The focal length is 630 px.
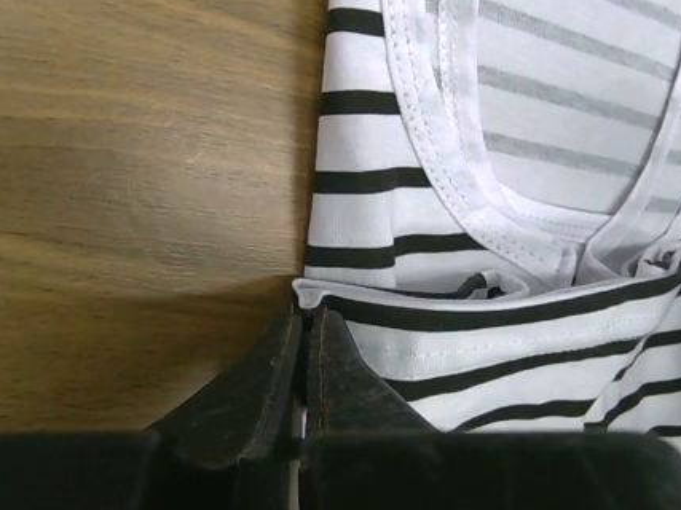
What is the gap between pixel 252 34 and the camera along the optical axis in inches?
5.66

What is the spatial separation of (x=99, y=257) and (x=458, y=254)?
98 mm

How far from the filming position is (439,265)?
0.179 metres

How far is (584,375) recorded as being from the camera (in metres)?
0.203

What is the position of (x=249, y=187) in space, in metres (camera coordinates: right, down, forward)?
(-0.022, -0.016, 0.149)

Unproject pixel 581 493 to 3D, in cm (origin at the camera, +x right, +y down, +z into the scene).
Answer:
(1.3, 1.2, 3.3)

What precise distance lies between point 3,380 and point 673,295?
0.687 ft

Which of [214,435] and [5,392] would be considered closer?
[214,435]

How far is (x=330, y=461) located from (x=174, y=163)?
0.116 meters

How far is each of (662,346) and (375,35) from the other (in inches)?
6.40

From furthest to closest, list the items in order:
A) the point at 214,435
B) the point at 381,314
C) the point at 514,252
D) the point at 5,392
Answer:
the point at 514,252 > the point at 381,314 > the point at 5,392 > the point at 214,435

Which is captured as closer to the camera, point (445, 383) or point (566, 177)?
point (445, 383)

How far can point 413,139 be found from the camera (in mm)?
163

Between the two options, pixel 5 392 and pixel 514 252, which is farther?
pixel 514 252

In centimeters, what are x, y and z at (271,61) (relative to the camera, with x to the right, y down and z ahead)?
(-1.6, -4.6, 14.7)

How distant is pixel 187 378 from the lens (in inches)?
5.83

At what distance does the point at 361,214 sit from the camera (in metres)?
0.156

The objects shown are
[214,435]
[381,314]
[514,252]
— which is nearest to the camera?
[214,435]

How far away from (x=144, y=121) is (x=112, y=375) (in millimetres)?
57

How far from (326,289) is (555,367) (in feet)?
0.278

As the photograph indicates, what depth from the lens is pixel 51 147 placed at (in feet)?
0.412

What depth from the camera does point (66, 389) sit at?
13.4 centimetres

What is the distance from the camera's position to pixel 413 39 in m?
0.158
